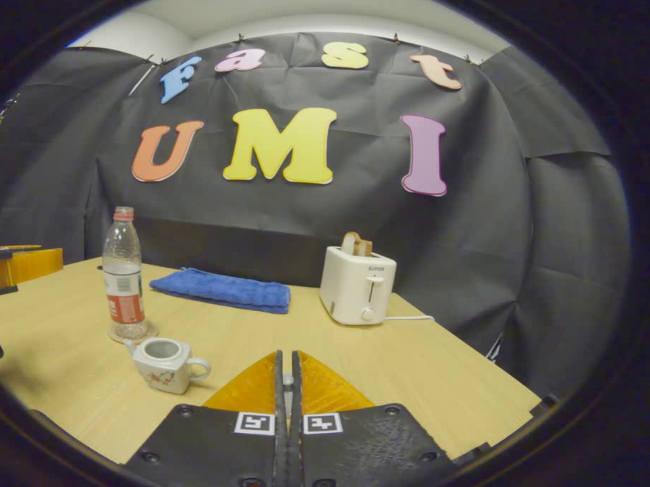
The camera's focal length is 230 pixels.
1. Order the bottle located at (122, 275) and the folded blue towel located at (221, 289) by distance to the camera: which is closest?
bottle
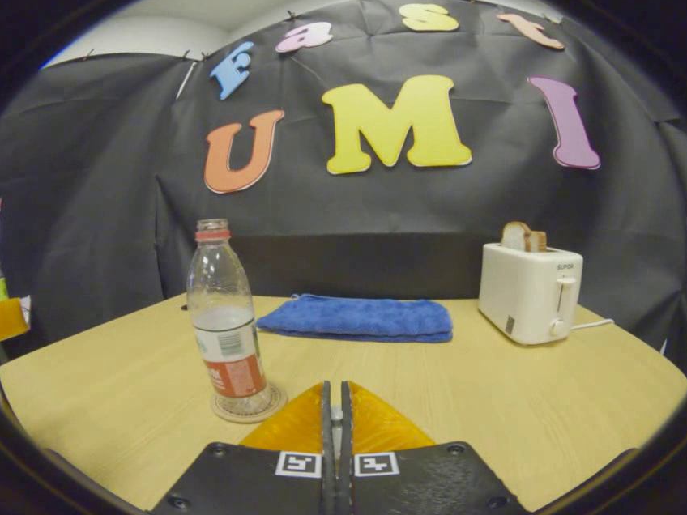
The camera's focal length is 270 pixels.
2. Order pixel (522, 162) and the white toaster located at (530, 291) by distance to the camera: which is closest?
white toaster located at (530, 291)
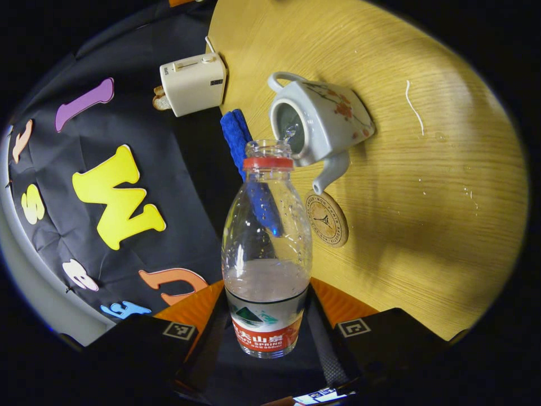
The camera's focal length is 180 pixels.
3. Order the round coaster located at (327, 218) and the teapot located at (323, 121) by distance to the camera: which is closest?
teapot
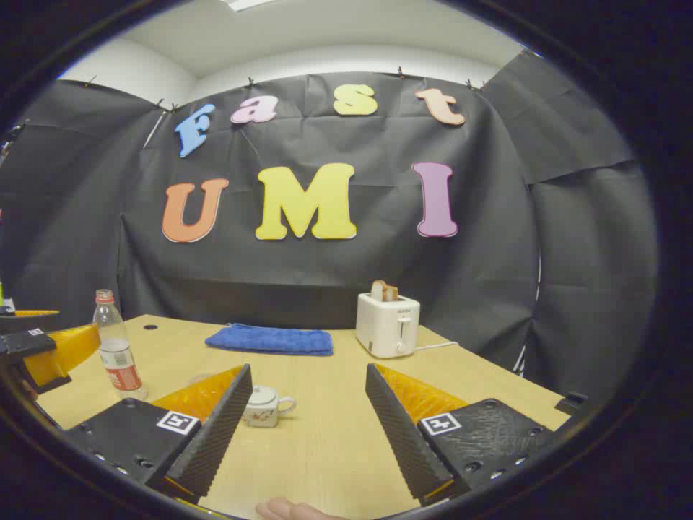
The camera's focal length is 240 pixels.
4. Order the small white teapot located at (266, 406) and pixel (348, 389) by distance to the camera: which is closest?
small white teapot located at (266, 406)
